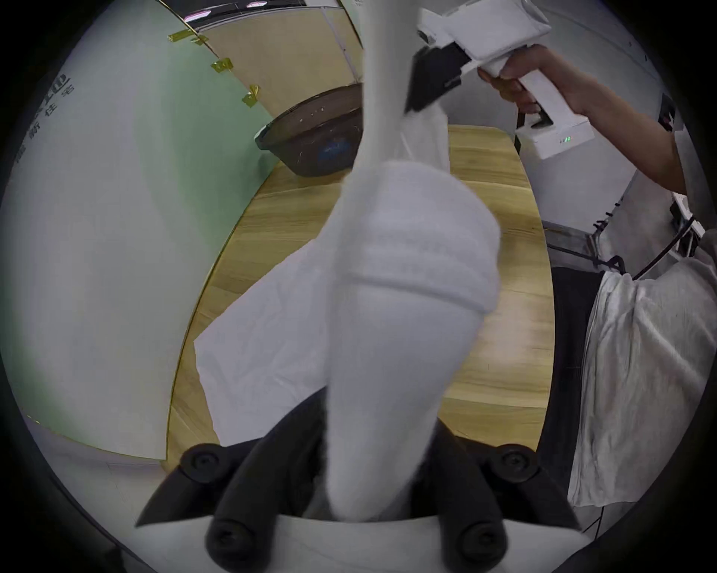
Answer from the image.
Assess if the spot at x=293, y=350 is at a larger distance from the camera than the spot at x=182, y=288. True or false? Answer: false
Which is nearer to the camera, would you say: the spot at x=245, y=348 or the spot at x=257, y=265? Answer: The spot at x=245, y=348 sits closer.
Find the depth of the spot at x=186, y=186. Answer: Roughly 385 millimeters.
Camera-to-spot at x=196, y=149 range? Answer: I'd say 378 millimeters.
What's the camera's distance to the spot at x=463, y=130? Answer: Maybe 436 millimeters.
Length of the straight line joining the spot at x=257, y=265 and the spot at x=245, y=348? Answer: Around 184 millimeters, point to point.
